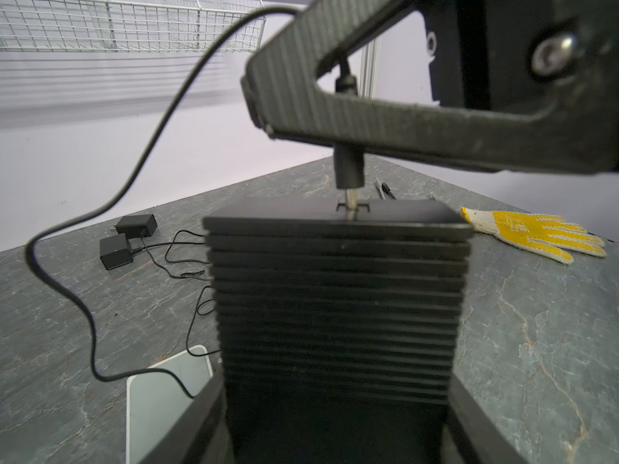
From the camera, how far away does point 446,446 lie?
2.69 inches

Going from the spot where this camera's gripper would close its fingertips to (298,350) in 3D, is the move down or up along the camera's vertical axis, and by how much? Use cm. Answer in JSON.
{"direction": "up", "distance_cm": 2.2}

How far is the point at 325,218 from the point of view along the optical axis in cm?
5.7

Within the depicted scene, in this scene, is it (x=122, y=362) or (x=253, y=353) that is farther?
(x=122, y=362)

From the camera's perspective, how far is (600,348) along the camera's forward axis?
0.928 ft

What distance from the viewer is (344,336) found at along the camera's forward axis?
0.207ft

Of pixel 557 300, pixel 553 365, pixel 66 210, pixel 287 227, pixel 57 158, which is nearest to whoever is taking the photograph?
pixel 287 227

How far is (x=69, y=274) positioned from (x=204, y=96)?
394 millimetres

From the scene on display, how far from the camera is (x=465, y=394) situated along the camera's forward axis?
2.88 inches

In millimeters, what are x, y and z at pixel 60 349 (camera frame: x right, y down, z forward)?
(-274, 122, 311)

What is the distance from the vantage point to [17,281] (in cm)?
40.0

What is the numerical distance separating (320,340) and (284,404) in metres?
0.022

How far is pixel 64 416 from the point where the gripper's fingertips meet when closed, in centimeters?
29.9

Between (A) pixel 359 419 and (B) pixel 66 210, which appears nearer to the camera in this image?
(A) pixel 359 419

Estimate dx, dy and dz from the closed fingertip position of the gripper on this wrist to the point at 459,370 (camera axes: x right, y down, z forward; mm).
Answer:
(155, 89, 176)

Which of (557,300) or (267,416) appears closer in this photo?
(267,416)

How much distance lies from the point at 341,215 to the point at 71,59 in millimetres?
605

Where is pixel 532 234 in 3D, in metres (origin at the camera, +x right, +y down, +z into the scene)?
(0.407, 0.005, 0.450)

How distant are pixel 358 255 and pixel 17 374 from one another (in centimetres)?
40.9

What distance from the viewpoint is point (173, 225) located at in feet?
1.677

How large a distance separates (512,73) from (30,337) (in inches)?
18.90

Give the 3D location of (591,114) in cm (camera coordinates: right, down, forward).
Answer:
(5.7, -2.2, 4.9)

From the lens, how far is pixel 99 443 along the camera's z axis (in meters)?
0.239

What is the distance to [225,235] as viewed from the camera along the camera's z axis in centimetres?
6.2

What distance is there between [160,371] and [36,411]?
0.115m

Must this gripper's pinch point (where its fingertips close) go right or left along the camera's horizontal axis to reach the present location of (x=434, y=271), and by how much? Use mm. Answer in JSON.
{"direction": "right", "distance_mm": 22}

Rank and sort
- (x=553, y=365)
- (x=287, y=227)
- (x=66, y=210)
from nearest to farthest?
(x=287, y=227), (x=553, y=365), (x=66, y=210)
